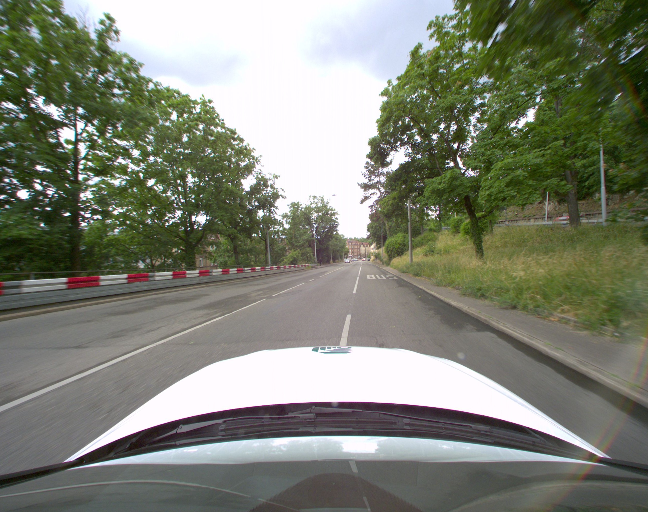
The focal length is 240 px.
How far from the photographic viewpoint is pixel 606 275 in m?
5.38

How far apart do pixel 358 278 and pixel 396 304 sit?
411 inches

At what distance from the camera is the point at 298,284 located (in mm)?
14215

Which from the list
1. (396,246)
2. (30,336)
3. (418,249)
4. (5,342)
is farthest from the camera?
(396,246)

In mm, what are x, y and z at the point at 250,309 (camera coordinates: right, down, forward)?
(-2331, 1613, 7215)

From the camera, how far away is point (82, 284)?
7.62 metres

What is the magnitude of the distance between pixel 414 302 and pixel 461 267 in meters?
5.38

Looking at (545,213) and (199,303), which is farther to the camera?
(545,213)

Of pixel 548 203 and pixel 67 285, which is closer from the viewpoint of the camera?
pixel 67 285

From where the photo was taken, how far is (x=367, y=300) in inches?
342

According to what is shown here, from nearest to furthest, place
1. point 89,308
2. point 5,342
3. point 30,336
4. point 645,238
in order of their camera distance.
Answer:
1. point 5,342
2. point 30,336
3. point 645,238
4. point 89,308

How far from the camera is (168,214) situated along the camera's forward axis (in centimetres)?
1819

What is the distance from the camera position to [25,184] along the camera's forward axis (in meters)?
10.9

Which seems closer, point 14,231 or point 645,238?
point 645,238

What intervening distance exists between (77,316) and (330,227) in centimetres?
5866

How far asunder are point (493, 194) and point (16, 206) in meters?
20.0

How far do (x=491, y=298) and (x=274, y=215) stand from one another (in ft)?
86.1

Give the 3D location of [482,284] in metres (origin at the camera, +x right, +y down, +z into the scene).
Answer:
(5.09, 0.98, 8.01)

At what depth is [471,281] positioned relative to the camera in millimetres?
8767

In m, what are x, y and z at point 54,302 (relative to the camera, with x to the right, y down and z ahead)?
(-7.80, 1.34, 6.91)

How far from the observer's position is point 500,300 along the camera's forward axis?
21.9 feet

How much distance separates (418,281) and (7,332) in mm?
15609

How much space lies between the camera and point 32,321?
5.49 metres
